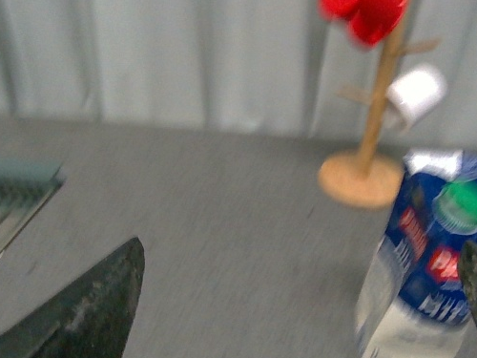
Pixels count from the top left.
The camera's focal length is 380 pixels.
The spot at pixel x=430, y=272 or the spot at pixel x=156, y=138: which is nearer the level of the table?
It's the spot at pixel x=156, y=138.

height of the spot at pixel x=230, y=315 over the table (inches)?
It's 0.0 in up.

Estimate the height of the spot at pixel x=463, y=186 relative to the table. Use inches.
It's 7.7 in up.

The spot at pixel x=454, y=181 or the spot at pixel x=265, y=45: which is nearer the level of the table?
It's the spot at pixel x=265, y=45.

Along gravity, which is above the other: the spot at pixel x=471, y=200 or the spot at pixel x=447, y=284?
The spot at pixel x=471, y=200 is higher.

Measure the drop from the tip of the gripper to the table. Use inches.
I'd estimate 11.0 in.

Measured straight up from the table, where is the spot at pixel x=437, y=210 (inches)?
Its height is 7.4 in.

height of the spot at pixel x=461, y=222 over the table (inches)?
It's 7.3 in up.

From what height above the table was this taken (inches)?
It's 13.9 in up.

